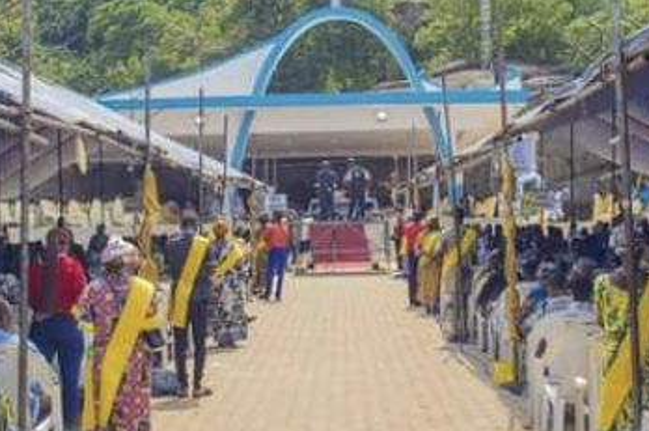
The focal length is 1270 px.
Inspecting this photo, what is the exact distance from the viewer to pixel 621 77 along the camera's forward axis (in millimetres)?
6647

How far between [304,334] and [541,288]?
5606 mm

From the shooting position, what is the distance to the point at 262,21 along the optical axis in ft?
183

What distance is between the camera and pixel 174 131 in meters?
33.6

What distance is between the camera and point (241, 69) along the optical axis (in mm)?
33620

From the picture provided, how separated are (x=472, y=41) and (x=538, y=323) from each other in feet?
157

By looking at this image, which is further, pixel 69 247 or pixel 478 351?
pixel 478 351

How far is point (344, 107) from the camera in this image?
32.7 metres

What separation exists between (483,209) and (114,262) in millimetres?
18980

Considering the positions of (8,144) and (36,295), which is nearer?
(36,295)

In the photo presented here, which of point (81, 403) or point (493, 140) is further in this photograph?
point (493, 140)

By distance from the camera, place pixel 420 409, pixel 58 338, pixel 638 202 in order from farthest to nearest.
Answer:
1. pixel 638 202
2. pixel 420 409
3. pixel 58 338

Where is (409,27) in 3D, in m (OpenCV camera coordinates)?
(4.18, -9.28, 62.05)

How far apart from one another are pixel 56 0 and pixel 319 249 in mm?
43246

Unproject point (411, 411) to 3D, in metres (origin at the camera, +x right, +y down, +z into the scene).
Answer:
(0.67, 1.50, 9.78)

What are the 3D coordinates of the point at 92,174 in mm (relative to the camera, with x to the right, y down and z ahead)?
(-4284, -761, 23435)

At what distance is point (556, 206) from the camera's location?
32791 mm

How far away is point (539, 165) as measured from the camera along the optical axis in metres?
29.9

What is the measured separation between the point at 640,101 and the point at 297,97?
65.1 ft

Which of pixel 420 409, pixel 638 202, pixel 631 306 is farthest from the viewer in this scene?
pixel 638 202

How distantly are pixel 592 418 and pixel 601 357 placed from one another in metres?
0.43

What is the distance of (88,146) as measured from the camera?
603 inches

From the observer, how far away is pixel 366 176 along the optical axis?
42.3 meters
